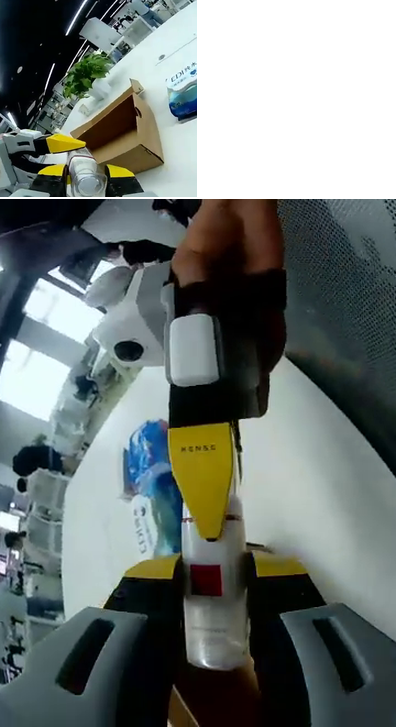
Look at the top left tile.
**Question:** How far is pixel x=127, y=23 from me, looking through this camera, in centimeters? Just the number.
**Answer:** 431.3

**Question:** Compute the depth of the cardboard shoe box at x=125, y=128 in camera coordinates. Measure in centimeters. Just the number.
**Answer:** 33.4

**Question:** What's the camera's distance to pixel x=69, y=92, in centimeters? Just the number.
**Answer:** 73.3

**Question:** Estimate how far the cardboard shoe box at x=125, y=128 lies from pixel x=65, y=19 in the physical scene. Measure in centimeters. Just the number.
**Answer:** 418.2

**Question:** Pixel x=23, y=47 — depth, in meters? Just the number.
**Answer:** 2.327

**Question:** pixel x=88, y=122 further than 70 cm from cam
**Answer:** No.

